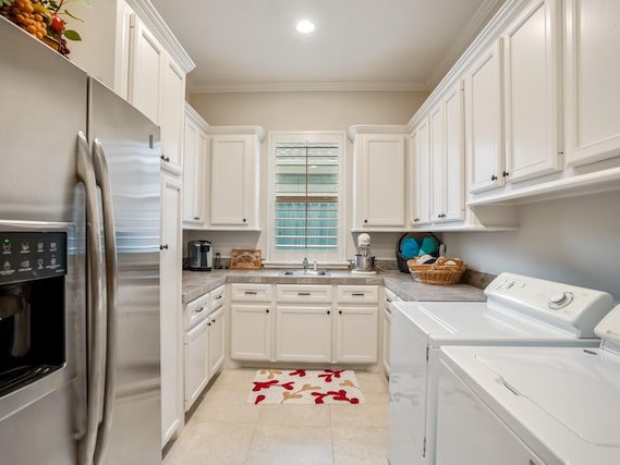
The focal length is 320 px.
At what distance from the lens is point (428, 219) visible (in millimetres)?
2760

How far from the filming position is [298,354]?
116 inches

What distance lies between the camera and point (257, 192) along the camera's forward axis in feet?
11.2

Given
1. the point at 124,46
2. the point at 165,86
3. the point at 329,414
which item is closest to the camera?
the point at 124,46

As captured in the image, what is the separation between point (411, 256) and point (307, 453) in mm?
2033

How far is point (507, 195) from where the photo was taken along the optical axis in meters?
1.53

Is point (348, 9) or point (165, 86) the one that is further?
point (348, 9)

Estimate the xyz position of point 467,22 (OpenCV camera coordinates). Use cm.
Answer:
(123, -164, 253)

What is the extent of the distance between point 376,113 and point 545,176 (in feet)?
8.25

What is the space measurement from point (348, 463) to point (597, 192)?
1845 millimetres

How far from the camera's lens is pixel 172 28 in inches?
104

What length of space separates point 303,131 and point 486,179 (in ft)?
7.41

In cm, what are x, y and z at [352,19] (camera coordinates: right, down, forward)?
(33, -165, 249)

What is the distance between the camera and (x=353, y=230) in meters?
3.36

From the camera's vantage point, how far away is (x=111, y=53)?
1.33m

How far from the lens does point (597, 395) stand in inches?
31.0

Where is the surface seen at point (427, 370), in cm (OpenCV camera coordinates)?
(45, 54, 125)

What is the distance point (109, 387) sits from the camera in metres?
0.82

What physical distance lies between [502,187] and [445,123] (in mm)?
939

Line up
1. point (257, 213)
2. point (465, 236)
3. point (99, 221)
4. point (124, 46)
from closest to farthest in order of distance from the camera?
point (99, 221) < point (124, 46) < point (465, 236) < point (257, 213)

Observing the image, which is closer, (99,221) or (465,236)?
(99,221)

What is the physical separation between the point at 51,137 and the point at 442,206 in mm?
2365
